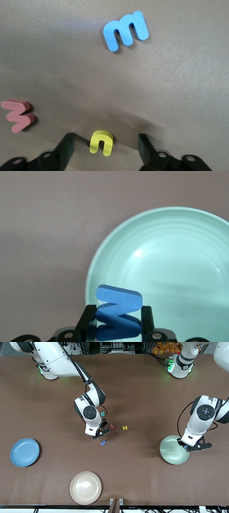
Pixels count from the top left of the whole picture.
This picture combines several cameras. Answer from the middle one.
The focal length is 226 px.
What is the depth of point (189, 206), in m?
0.272
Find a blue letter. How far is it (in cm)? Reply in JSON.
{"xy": [117, 313], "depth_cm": 14.4}
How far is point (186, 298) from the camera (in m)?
0.261
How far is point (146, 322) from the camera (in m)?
0.136
